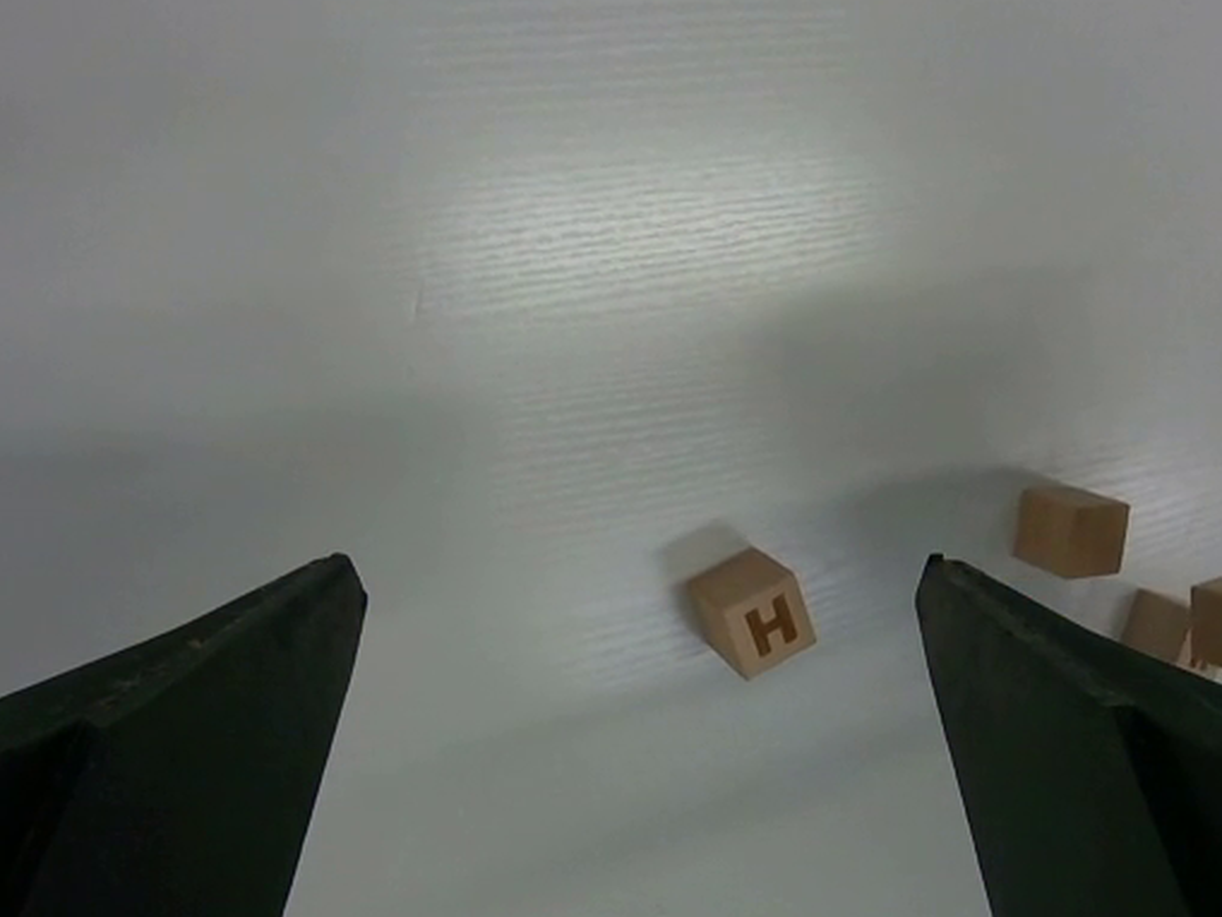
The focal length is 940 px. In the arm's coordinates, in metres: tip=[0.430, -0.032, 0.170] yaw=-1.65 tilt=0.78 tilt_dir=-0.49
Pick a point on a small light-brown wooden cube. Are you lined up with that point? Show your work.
Small light-brown wooden cube: pixel (750, 606)
Spot straight below the gripper: (465, 443)
Offset right in the image ~ 0.088 m
Offset up in the image ~ -0.057 m
Image right, in the arm's axes = (cos(yaw), sin(yaw)) = (cos(-1.65), sin(-1.65)) = (-0.079, -0.997)
Image up, in the arm's axes = (-sin(yaw), cos(yaw)) = (0.997, -0.079)
Move = offset right * image right + offset up * image up = 0.088 * (-0.079, -0.997) + (-0.057) * (0.997, -0.079) = (-0.064, -0.083) m
New position = tip + move = (0.430, -0.032) + (-0.064, -0.083) = (0.366, -0.115) m
Distance to move = sqrt((-0.064)**2 + (-0.083)**2) = 0.105 m
Lined up (within 0.02 m)? 0.105 >= 0.02, so no
